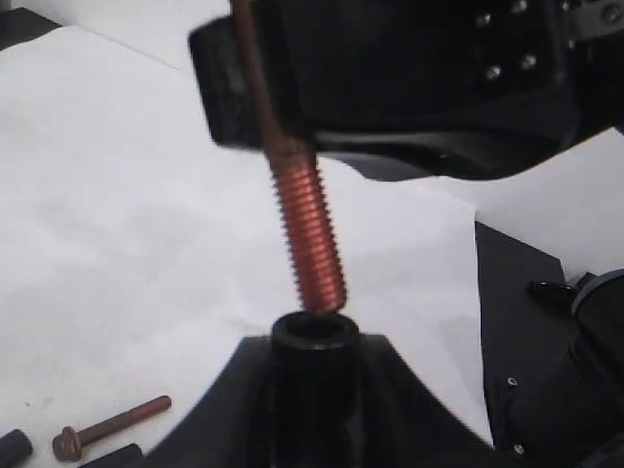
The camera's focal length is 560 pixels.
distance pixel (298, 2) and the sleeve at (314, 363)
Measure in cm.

About 6.5 cm, straight-line.

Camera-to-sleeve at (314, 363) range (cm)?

About 10.0 cm from the camera.

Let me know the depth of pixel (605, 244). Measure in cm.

It's 63.9 cm away.

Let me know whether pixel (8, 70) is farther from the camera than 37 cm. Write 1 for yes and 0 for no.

1

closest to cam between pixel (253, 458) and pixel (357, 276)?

The nearer one is pixel (253, 458).

